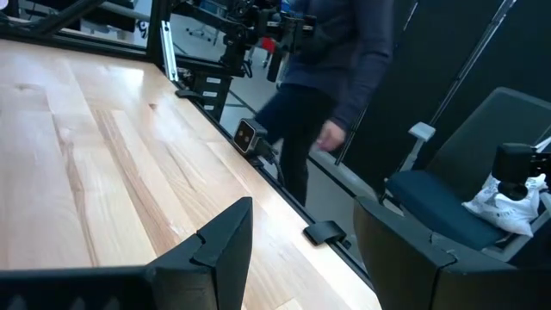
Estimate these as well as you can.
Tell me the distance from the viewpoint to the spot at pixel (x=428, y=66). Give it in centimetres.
Seen from the camera, the spot at pixel (x=428, y=66) lies at a depth of 197.6 cm.

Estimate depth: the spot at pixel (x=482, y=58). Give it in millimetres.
In camera coordinates, the spot at pixel (x=482, y=58) has a depth of 1712 mm.

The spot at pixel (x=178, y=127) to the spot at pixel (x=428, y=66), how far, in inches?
The distance separating the spot at pixel (x=178, y=127) and the spot at pixel (x=428, y=66) is roughly 80.6 in.

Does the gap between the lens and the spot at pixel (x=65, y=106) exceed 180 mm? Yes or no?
yes

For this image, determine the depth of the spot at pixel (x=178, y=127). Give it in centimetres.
In this image, the depth of the spot at pixel (x=178, y=127) is roughly 46.2 cm.

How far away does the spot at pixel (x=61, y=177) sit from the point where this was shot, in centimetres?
The camera is separated from the spot at pixel (x=61, y=177) by 28.4 cm.

